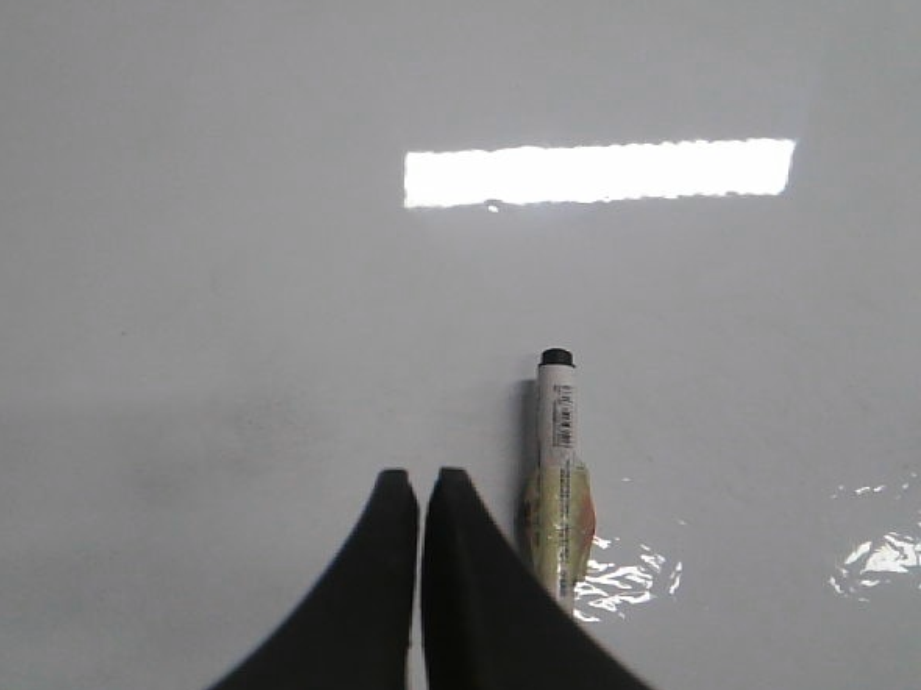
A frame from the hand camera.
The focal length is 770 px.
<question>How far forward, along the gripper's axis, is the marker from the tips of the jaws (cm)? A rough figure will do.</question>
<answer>16 centimetres.</answer>
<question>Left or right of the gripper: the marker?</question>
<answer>Right.</answer>
